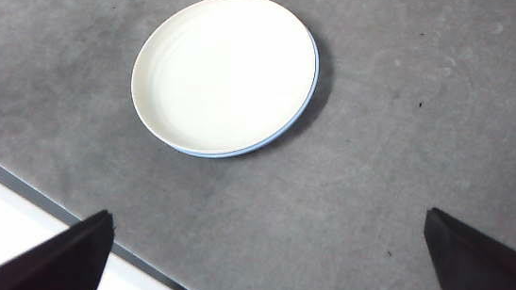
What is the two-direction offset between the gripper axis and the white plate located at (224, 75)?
left by 5.0 centimetres, then down by 5.4 centimetres
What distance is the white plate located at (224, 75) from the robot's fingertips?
approximately 37.1 centimetres
